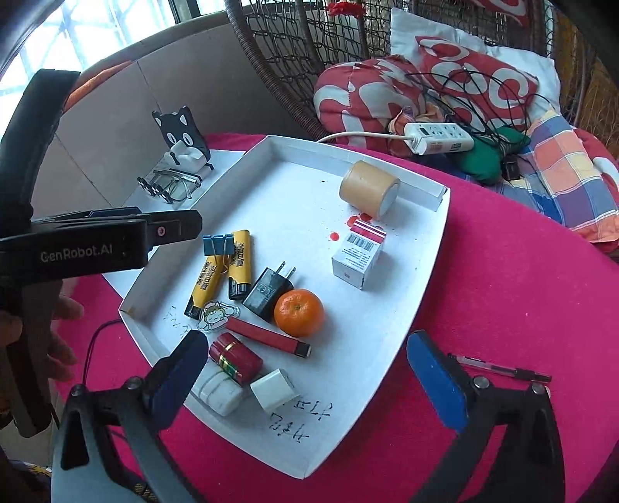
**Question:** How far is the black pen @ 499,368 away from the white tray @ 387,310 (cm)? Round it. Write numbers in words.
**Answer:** Thirteen centimetres.

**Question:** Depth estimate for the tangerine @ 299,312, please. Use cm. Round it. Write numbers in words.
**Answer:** Nineteen centimetres.

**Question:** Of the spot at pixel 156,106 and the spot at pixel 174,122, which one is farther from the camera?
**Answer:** The spot at pixel 156,106.

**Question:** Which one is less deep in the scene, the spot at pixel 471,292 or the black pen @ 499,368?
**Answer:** The black pen @ 499,368.

